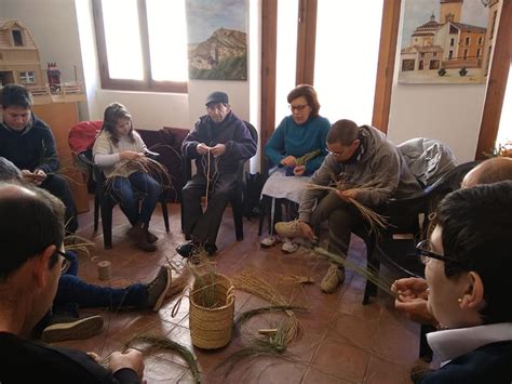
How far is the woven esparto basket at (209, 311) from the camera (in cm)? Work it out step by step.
Endpoints: (211, 274), (212, 350)
Actual size ≈ 38.0 cm
Apparent size = √((212 − 211)² + (350 − 274)²) = 76 px
Focal length ≈ 390 px
Depth = focal length × actual size ÷ apparent size = 390 × 38.0 ÷ 76 = 195.0 cm
